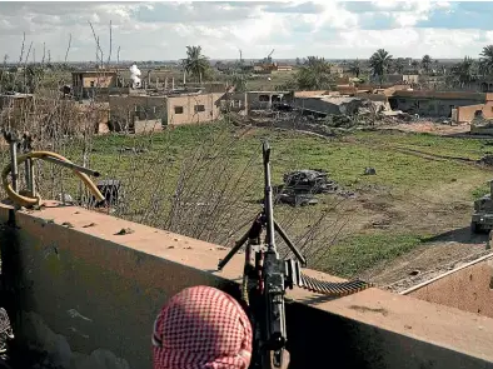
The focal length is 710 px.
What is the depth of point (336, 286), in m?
2.65
